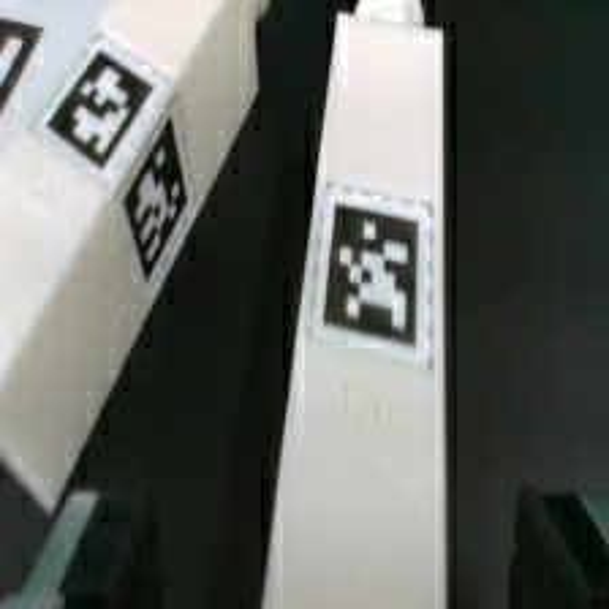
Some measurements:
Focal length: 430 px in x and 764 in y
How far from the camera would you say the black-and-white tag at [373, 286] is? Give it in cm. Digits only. 9.3
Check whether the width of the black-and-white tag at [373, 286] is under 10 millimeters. No.
